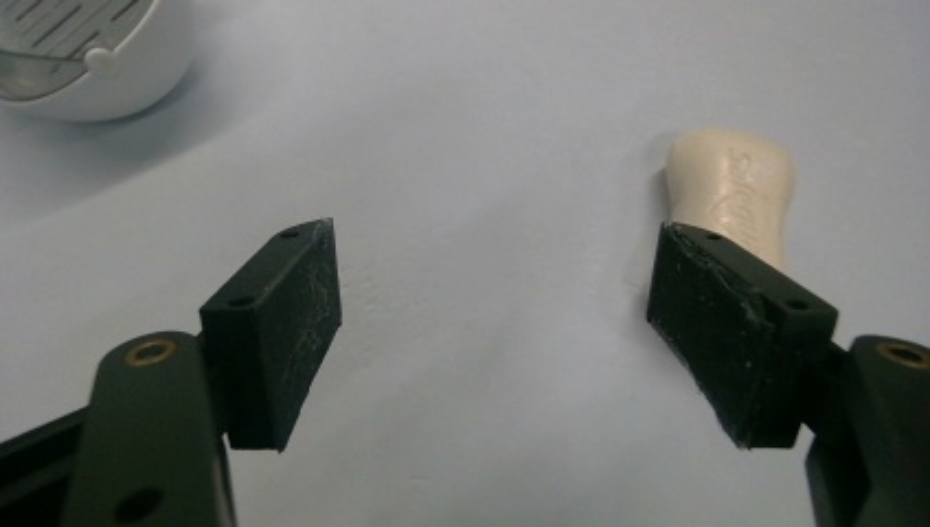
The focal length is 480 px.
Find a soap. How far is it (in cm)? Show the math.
Position in the image: (733, 192)
Opposite edges: (668, 157), (786, 210)
Apparent size = √((786 − 668)² + (210 − 157)²) = 129 px
Actual size ≈ 4.8 cm
Distance = focal length × actual size ÷ apparent size = 480 × 4.8 ÷ 129 = 17.9 cm
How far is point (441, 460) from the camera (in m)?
0.167
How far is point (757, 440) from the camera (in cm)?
7.8
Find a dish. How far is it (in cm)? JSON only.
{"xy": [88, 55], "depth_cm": 15.9}
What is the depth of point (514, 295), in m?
0.191
